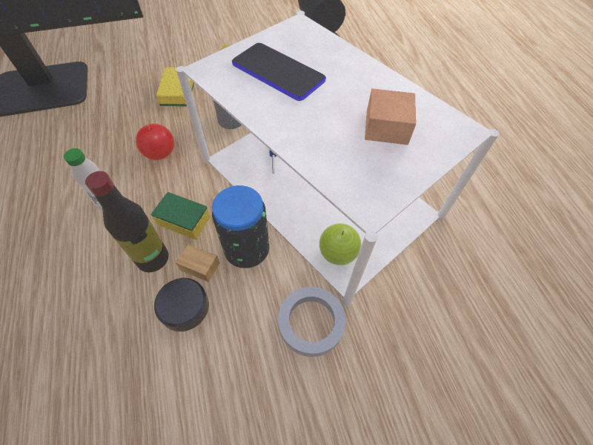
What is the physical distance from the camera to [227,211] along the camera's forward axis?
1.851ft

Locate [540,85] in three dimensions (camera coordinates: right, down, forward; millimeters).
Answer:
(646, -363, 968)

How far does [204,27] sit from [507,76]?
34.29 inches

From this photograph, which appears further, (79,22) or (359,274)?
(79,22)

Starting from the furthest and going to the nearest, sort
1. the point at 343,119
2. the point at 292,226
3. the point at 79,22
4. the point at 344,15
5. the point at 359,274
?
the point at 344,15, the point at 79,22, the point at 292,226, the point at 343,119, the point at 359,274

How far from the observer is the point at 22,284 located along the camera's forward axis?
0.652 metres

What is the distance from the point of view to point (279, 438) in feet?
1.741

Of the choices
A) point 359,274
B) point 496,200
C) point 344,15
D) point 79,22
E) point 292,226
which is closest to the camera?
point 359,274

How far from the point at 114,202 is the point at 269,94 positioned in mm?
287

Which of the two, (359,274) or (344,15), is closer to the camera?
(359,274)

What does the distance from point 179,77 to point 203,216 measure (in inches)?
9.84

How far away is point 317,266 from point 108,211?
35.6 centimetres

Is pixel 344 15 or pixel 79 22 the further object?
pixel 344 15

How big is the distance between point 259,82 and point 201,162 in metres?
0.274

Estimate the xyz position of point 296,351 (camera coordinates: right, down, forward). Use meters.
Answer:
(0.001, 0.206, 0.583)

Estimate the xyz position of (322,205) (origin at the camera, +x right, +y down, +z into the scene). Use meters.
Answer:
(0.054, -0.034, 0.745)

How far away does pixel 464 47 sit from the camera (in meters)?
1.057

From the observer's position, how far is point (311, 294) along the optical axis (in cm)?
62.3

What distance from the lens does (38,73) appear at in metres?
0.903

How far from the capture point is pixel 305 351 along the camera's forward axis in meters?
0.573

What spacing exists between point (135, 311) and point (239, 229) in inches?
9.71

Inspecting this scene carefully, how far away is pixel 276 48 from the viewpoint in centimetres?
65.4

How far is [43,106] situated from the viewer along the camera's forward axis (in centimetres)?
88.5
